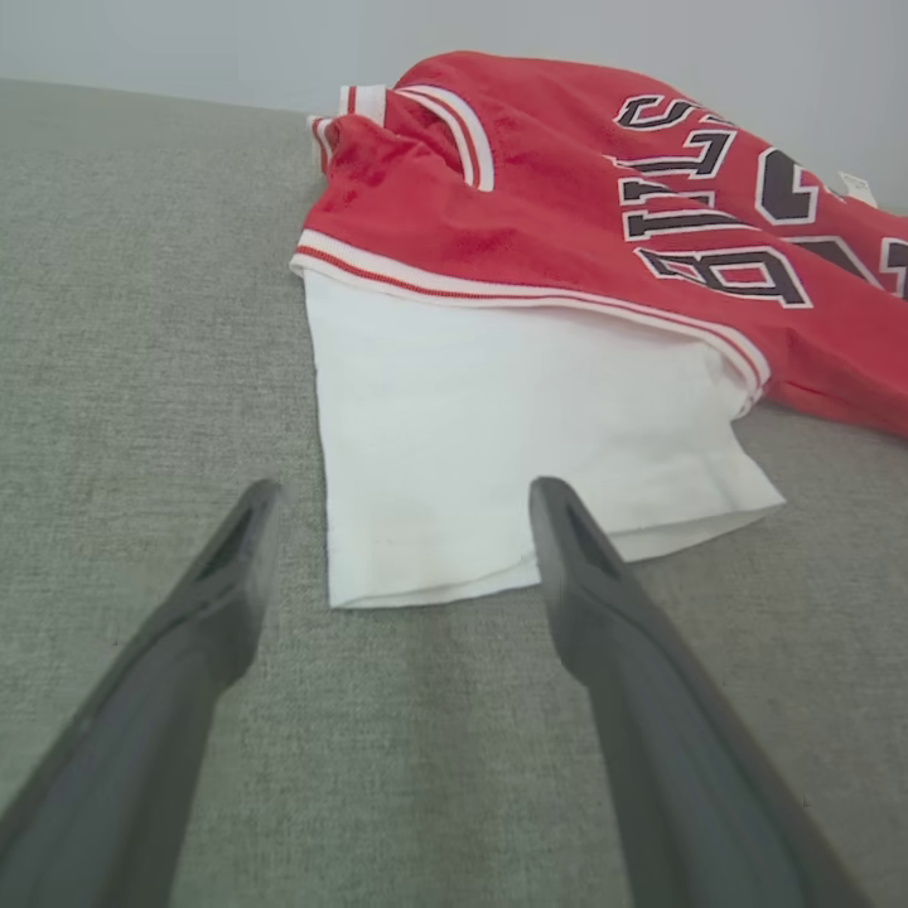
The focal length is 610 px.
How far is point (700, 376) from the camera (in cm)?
18.1
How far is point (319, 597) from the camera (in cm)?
14.4
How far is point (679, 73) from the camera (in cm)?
53.8
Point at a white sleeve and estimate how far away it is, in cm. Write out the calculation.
Pixel: (501, 418)
Endpoints: (320, 440), (751, 406)
Size in pixels = sqrt((751 - 320)^2 + (440 - 406)^2) = 432 px
True size: about 13.2 cm
Depth = focal length * true size / size in pixels = 610 * 13.2 / 432 = 18.6 cm
